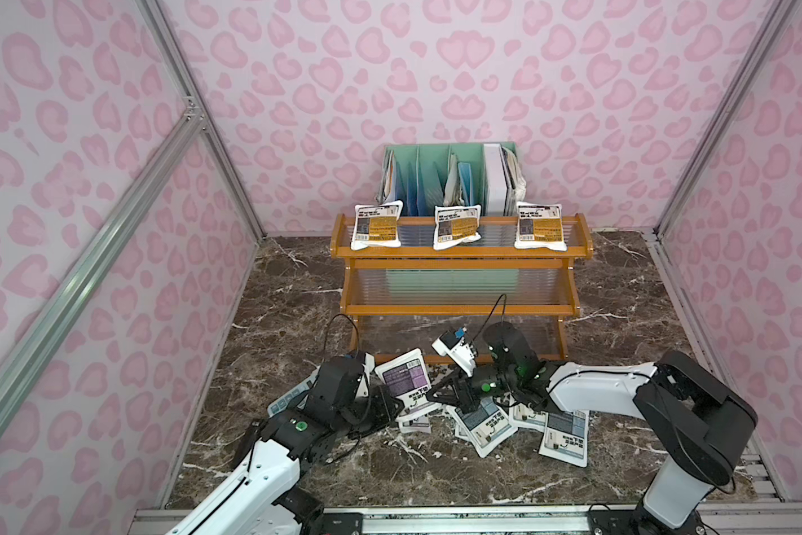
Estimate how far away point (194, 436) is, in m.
0.874
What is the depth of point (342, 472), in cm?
82.8
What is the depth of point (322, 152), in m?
1.075
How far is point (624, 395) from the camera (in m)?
0.533
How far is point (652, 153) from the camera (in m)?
1.081
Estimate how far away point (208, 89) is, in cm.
94.9
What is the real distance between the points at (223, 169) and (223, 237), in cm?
17.8
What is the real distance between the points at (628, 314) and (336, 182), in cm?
83.4
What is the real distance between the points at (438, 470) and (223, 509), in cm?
44.5
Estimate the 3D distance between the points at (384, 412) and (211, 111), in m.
0.793
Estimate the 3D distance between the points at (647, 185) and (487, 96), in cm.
52.7
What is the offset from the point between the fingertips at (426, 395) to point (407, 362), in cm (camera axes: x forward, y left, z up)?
2.7, 3.9, 5.7
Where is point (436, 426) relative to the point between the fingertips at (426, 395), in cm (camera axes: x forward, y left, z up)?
6.2, -1.8, -8.3
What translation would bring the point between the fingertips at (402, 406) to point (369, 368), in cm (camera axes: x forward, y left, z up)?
-3.6, 5.7, 8.1
